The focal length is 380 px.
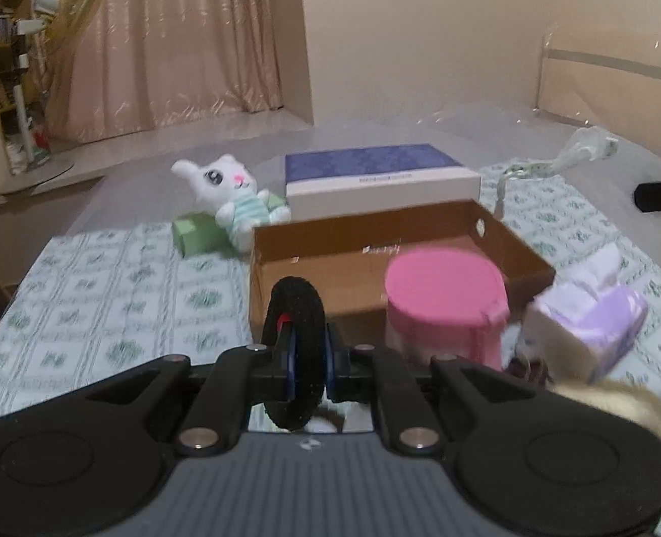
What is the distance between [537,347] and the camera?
0.333 metres

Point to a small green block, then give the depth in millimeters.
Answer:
(198, 235), 572 millimeters

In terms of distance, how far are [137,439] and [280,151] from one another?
3.538ft

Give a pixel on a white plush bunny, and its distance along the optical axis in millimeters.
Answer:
(231, 194), 540 millimeters

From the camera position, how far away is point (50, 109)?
1542 millimetres

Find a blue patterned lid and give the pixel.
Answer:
(380, 176)

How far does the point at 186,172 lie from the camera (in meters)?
0.537

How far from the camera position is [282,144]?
1116mm

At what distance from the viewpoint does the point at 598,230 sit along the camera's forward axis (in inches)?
21.74

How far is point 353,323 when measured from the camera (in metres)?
0.347

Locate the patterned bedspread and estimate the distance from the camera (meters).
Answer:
(92, 302), 0.460 meters

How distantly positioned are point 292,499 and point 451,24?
1.758 m

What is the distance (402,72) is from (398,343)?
142.2cm

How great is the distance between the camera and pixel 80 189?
47.01 inches

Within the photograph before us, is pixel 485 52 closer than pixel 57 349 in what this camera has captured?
No

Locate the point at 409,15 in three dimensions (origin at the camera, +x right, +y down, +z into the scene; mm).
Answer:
(340, -1022, 1262)

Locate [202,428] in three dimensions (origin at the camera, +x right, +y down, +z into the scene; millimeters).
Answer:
(-23, 30, 63)

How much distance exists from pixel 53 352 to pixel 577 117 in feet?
6.607

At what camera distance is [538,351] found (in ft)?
1.088

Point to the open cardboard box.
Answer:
[327, 276]

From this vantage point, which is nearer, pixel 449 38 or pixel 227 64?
pixel 449 38

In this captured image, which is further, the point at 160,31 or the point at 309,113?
the point at 160,31
